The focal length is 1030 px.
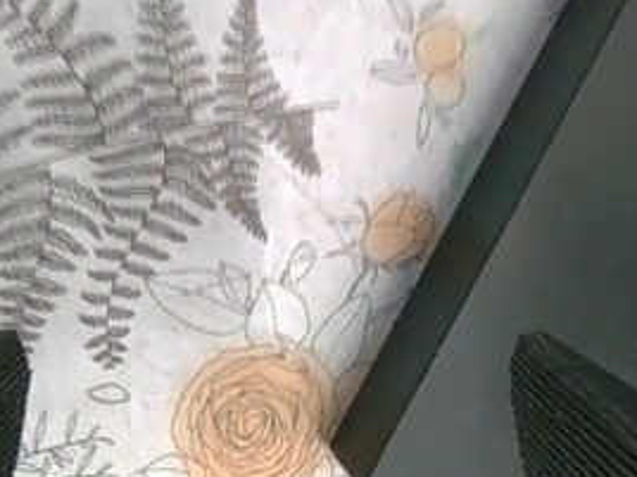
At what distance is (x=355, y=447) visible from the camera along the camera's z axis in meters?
0.238

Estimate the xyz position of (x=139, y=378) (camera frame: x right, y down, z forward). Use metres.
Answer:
(-0.041, 0.032, 0.233)

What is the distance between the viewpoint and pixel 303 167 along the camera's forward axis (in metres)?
0.234

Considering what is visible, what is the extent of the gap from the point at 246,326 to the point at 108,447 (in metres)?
0.042

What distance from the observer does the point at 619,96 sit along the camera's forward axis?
0.738 feet

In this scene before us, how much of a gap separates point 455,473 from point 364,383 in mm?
31

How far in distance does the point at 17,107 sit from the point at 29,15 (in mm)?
19

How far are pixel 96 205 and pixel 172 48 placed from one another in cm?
3.8

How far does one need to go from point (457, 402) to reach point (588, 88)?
0.244 ft

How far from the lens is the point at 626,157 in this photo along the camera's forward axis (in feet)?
0.750

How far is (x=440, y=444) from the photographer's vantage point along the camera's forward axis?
0.753ft

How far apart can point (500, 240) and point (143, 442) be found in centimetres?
9.3

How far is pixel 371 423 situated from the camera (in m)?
0.237

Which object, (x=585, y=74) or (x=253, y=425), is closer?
(x=585, y=74)

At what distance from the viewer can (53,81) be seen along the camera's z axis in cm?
21.4

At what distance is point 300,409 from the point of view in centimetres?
24.6

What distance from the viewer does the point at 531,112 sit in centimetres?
23.5

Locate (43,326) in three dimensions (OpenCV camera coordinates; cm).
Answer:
(-6.1, 1.9, 22.4)

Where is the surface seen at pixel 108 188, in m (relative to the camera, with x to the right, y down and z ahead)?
(-0.046, -0.011, 0.222)
